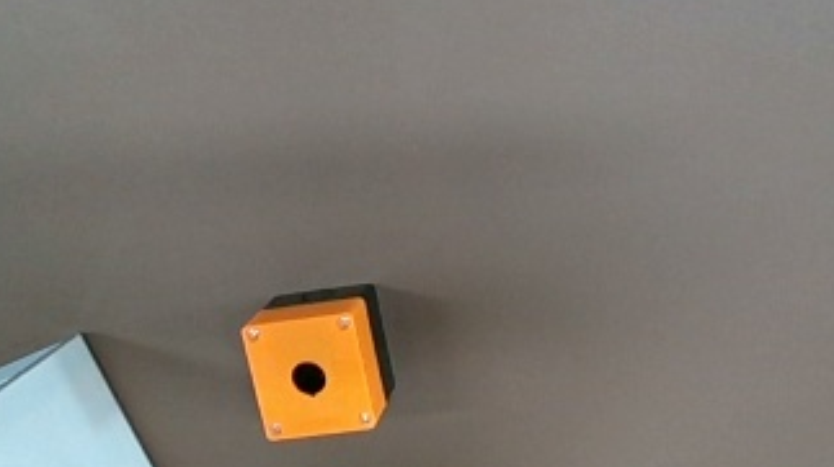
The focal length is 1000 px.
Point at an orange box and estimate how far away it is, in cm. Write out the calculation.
Location: (318, 357)
Endpoints: (250, 378), (384, 351)
Size in the image = √((384 - 250)² + (378 - 351)²) = 137 px
True size ≈ 8.4 cm
Depth = focal length · true size / size in the image = 1000 · 8.4 / 137 = 61.3 cm
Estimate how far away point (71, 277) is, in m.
0.680
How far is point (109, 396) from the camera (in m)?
0.689
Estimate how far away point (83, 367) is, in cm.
67.1
